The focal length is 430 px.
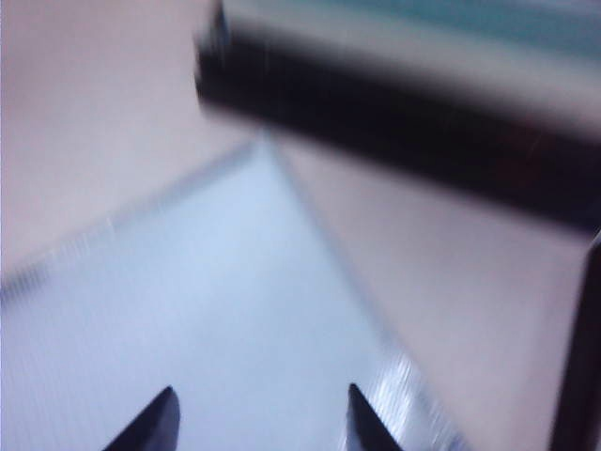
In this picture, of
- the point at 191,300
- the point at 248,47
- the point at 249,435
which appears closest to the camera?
the point at 249,435

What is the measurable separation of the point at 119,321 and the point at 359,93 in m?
0.201

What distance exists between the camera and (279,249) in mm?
258

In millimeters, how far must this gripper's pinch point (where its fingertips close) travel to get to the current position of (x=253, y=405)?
152

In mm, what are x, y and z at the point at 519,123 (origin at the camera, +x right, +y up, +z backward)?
(120, 56, -240)

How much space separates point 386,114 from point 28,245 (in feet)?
0.792

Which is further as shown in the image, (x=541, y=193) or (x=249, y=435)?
(x=541, y=193)

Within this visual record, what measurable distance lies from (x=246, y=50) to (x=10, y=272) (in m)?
0.205

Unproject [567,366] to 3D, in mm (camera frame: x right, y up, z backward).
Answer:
(138, -75, -227)

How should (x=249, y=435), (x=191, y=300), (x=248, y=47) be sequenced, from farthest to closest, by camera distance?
(x=248, y=47) > (x=191, y=300) > (x=249, y=435)

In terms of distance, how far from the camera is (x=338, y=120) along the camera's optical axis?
11.19 inches

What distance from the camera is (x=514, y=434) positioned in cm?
21.9

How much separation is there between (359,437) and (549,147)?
22.1 centimetres

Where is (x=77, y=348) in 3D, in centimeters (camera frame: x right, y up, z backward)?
(-13.3, -7.2, -25.0)

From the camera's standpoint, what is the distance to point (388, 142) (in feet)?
0.916

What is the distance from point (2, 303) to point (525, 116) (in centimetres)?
32.7

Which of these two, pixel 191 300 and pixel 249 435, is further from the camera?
pixel 191 300

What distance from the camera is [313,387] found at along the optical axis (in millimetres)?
234

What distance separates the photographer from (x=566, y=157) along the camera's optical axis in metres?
0.241

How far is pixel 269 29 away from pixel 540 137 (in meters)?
0.171

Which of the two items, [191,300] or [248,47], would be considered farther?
[248,47]

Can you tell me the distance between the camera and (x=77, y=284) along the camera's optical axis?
26.2 cm

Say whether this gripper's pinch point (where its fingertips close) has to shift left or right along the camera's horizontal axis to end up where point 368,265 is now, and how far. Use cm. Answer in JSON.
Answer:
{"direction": "right", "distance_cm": 4.6}

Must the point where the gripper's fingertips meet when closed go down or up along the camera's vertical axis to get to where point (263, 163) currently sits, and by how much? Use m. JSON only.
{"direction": "up", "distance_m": 0.076}

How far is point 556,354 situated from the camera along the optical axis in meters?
0.230

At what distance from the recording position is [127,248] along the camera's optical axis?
26.6 cm

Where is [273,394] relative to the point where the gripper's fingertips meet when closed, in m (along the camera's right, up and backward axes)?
(-0.009, -0.056, -0.138)
